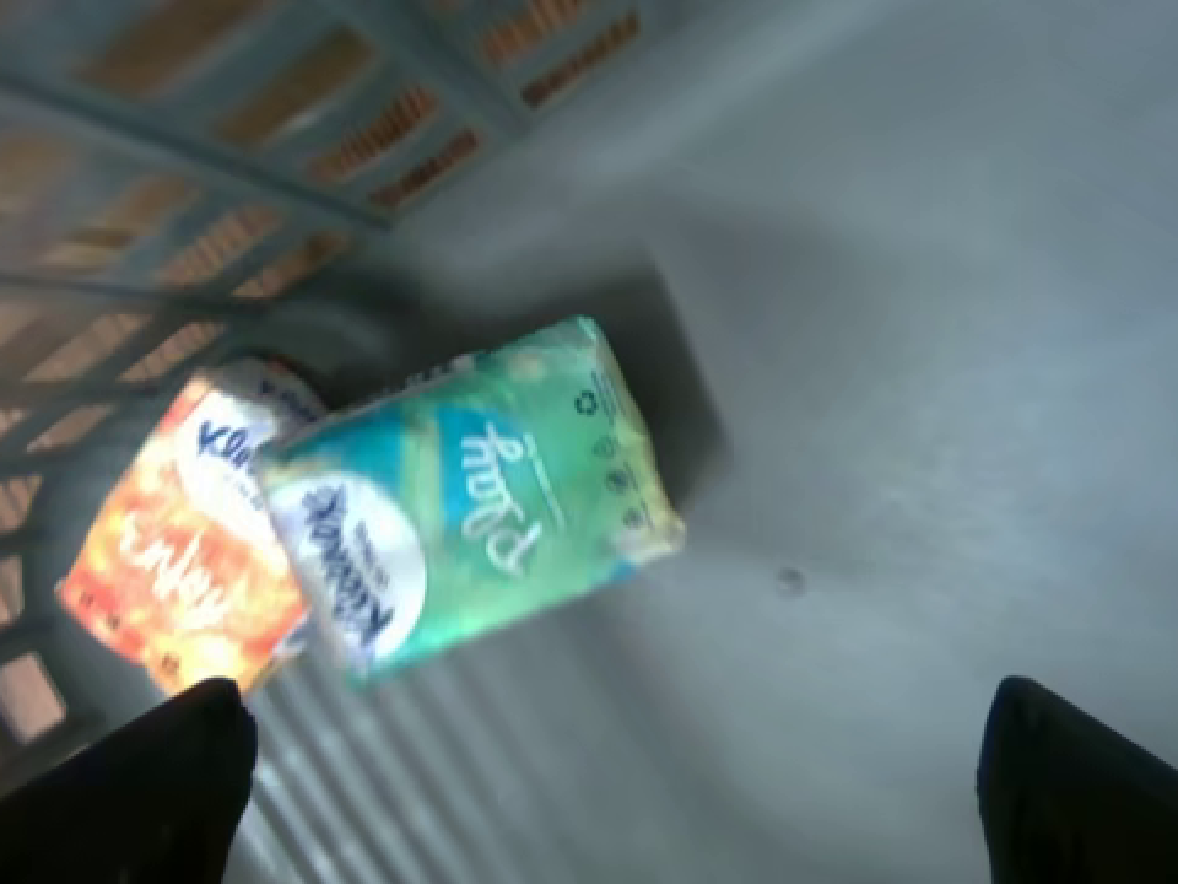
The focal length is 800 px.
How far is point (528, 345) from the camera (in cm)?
16.0
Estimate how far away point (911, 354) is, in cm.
17.1
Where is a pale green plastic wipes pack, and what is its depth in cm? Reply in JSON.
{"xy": [469, 502], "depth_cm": 15.4}
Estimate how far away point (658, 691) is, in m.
0.196
